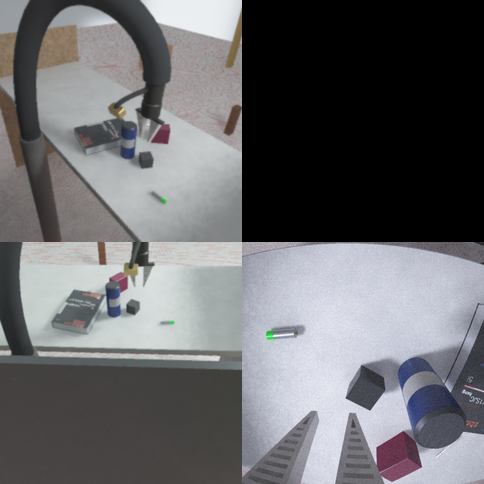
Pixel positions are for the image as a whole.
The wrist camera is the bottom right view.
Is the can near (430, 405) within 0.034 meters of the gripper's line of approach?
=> No
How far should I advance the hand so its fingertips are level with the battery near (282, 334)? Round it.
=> 13 centimeters
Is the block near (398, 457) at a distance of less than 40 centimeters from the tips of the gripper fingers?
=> Yes
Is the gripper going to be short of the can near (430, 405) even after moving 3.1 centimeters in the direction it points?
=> No
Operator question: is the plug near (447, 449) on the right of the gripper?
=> Yes
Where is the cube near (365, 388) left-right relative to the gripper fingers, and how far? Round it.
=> 2 centimeters right
